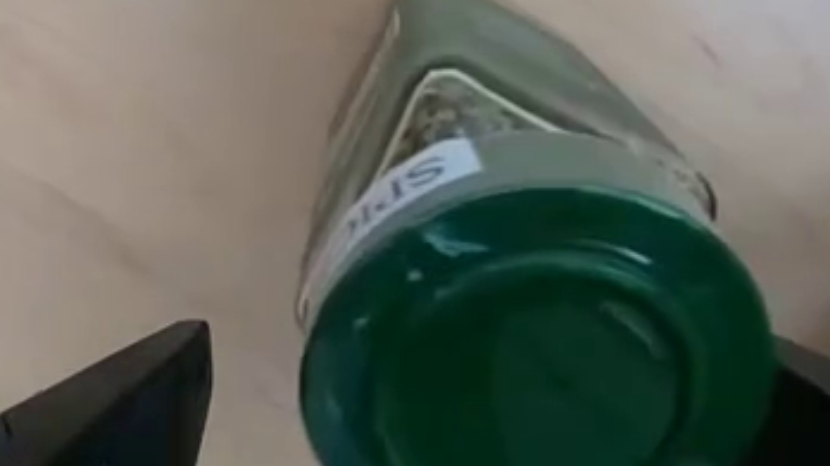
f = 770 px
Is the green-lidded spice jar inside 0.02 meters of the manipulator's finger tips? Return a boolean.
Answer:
False
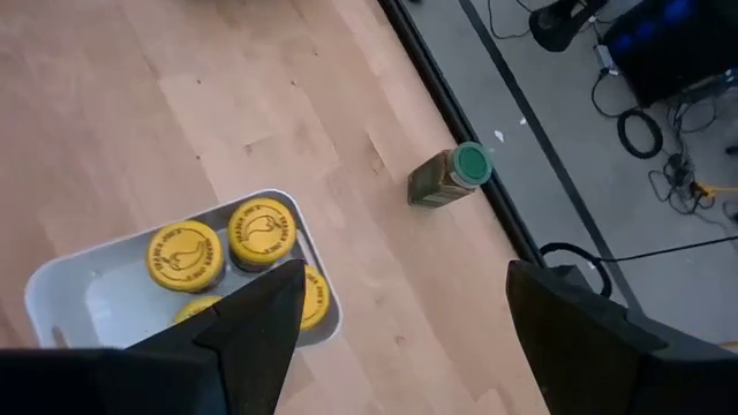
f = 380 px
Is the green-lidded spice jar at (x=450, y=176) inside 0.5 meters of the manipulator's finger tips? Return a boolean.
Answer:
True
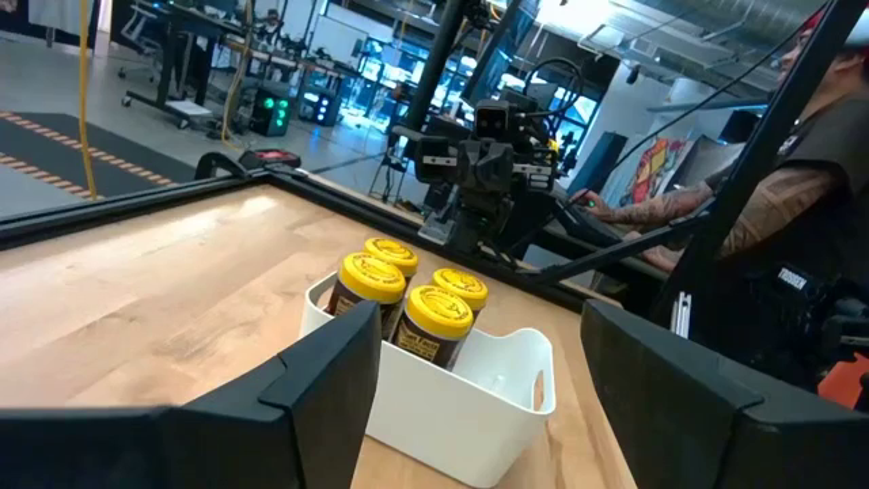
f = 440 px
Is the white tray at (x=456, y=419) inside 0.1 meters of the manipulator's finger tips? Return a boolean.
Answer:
False
